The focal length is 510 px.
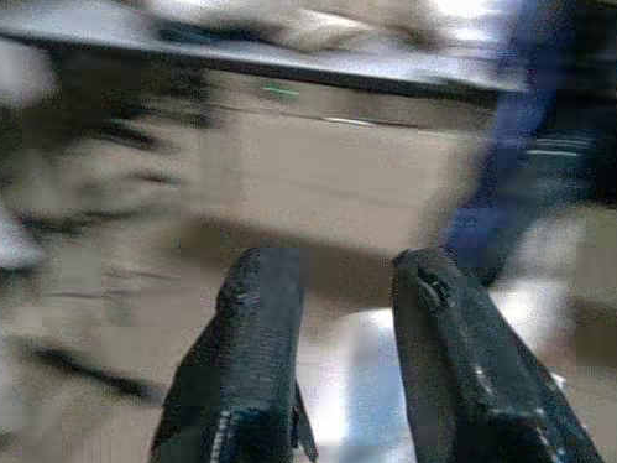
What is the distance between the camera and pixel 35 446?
0.916 m

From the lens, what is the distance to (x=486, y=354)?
0.066 meters

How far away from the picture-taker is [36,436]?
93.0 centimetres

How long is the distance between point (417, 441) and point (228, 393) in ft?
0.114

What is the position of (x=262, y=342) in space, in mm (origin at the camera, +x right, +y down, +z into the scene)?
(-6, 15, 67)

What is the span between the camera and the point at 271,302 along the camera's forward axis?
0.245 ft

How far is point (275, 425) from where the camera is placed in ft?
0.197

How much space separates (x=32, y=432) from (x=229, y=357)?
3.519ft

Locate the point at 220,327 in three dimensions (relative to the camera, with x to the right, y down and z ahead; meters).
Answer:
(-0.012, 0.013, 0.071)

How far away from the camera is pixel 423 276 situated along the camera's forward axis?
80 millimetres

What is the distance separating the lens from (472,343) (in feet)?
0.221

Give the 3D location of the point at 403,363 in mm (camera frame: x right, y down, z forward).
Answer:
(16, 23, 86)

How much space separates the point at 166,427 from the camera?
6.2 cm

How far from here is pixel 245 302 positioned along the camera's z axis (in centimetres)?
7.3
